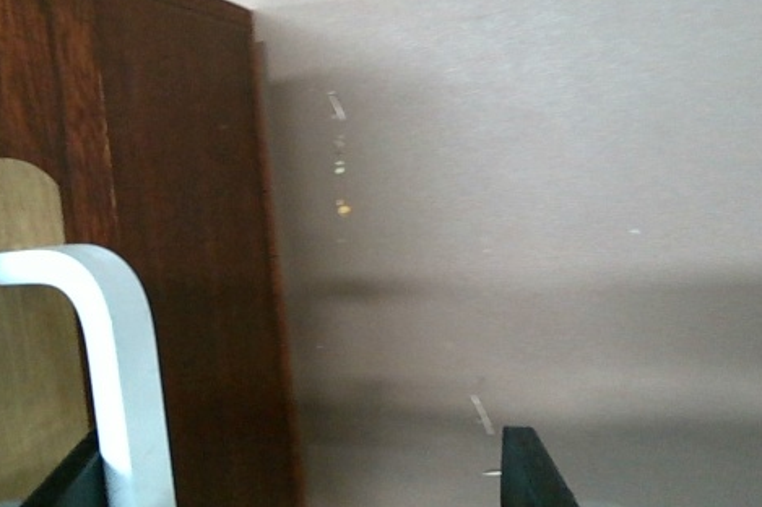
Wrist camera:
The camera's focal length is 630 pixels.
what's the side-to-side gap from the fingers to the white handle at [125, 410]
It comes to 3.8 centimeters left.

